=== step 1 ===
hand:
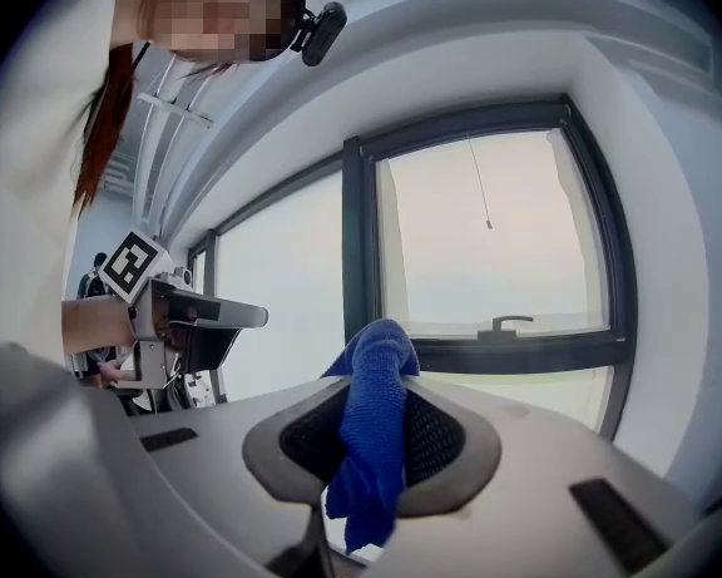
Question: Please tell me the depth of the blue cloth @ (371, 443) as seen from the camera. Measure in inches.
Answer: 2.7

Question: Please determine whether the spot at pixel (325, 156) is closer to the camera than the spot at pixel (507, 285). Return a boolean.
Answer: False

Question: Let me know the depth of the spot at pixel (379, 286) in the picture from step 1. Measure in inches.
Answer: 26.6

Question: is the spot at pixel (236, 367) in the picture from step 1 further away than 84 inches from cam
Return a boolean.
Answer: False

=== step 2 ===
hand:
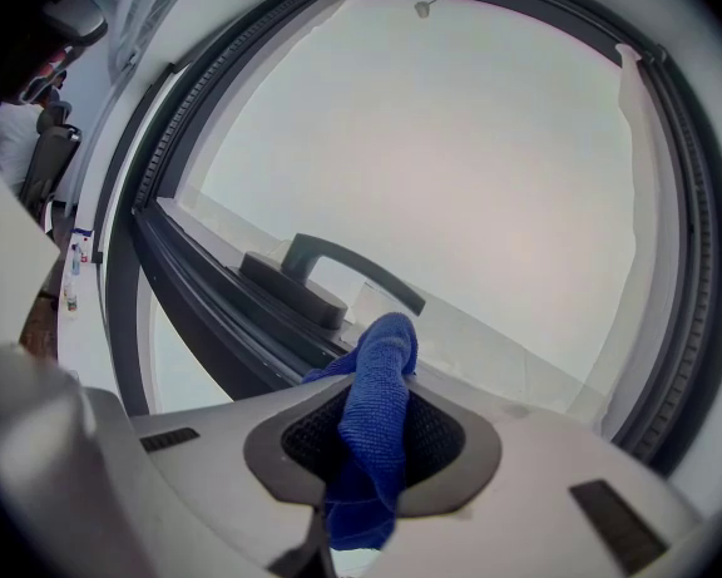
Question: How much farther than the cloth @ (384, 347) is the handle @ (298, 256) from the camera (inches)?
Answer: 2.4

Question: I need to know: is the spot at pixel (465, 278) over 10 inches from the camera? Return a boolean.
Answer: False

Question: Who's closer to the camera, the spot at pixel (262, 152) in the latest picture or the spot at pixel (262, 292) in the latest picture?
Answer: spot at pixel (262, 292) in the latest picture

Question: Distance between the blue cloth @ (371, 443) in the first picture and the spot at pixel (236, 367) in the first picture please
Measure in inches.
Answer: 69.7

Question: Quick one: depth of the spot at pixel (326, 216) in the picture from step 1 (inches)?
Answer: 34.6

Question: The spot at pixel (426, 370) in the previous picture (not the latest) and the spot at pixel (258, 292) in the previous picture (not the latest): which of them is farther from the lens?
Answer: spot at pixel (258, 292) in the previous picture (not the latest)

